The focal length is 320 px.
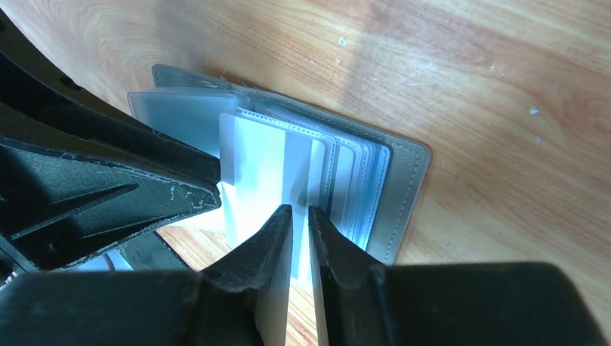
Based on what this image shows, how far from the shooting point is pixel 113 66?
25.1 centimetres

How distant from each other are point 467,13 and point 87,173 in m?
0.15

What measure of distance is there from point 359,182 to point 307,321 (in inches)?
5.07

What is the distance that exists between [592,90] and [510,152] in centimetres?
2.6

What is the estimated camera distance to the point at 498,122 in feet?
0.34

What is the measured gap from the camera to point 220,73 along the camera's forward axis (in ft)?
0.58

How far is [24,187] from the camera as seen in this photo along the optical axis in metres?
0.13

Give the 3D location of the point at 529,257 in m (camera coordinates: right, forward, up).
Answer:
(0.078, 0.112, -0.030)

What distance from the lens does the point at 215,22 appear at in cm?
16.3

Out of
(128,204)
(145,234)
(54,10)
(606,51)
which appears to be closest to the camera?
(606,51)

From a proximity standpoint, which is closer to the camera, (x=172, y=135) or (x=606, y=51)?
(x=606, y=51)

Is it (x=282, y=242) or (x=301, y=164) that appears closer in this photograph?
(x=282, y=242)

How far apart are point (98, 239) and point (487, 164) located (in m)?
0.16

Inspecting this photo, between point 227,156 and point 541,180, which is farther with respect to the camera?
point 227,156

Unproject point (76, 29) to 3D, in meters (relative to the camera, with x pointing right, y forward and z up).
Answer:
(-0.192, 0.268, 0.120)

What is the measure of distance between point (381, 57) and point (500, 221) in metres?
0.07

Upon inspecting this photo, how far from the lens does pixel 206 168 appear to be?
16.0 centimetres

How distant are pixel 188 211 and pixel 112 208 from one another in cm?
3.2

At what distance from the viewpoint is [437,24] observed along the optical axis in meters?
0.10

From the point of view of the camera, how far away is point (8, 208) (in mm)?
127

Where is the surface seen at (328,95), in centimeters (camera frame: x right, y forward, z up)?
(1.0, 13.8, 3.3)

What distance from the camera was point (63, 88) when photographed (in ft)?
0.46

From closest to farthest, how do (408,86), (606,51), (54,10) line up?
(606,51) < (408,86) < (54,10)
